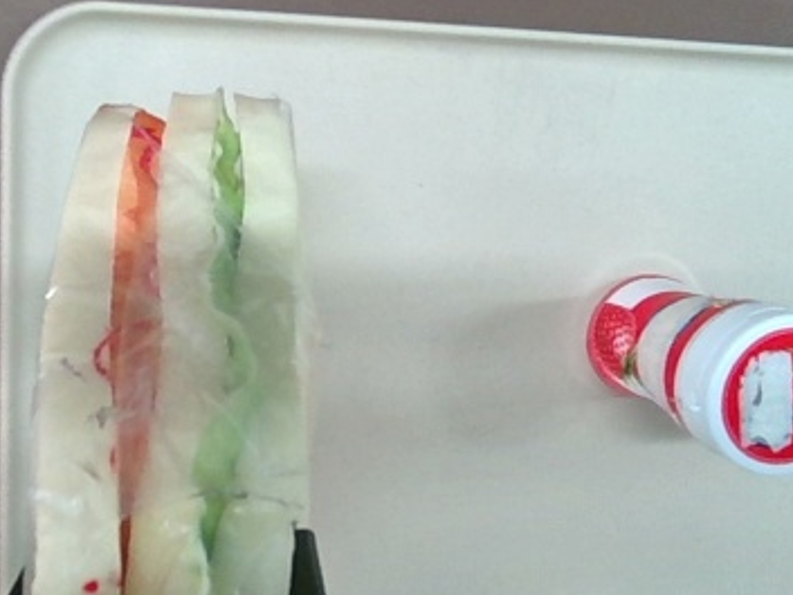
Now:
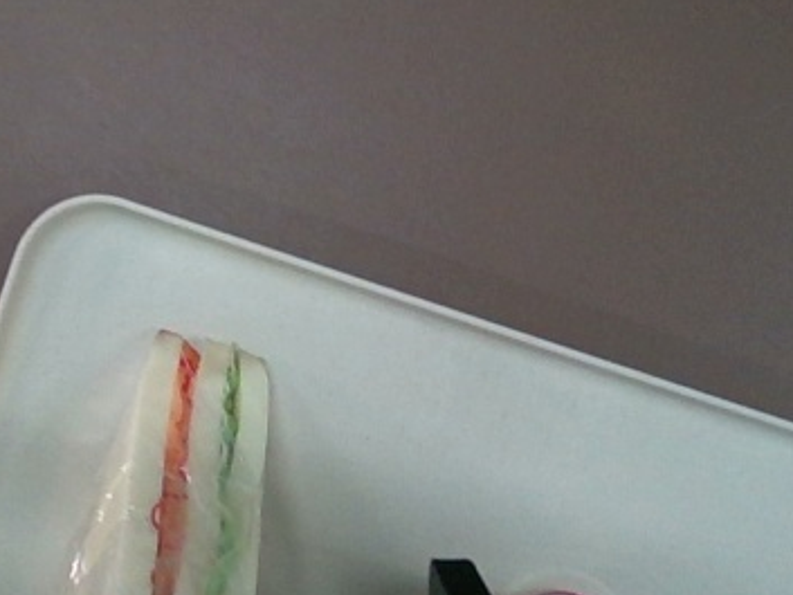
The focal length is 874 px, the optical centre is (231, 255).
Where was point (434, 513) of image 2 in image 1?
[501, 238]
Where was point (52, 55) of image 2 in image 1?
out of view
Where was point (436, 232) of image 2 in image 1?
out of view
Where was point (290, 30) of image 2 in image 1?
out of view
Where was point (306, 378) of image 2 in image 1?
[344, 141]
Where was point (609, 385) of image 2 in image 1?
[641, 63]
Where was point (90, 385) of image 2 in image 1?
hidden
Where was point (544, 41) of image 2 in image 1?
out of view
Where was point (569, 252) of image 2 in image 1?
out of view
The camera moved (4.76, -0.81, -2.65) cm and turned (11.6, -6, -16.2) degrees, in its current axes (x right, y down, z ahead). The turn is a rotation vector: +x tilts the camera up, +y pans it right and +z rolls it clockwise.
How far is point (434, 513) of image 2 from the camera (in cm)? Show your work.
In image 1: (501, 238)
Lens distortion: small
Without the rotation = (501, 238) rotated by (-11.6, 6, 16.2) degrees = (580, 513)
Disparity in x = 580 - 434 = 146 px
Pixels from centre = 580 - 231 = 349 px
Depth = (focal length × move right - pixels from centre × move ahead) / disparity = (874 × 4.76 - 349 × (-2.65)) / 146 = (4160.24 - (-924.85)) / 146 = 5085.09 / 146 = 34.8 cm
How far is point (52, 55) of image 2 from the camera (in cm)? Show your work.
In image 1: out of view, so can't triangulate
Estimated depth ≈ 36.1 cm
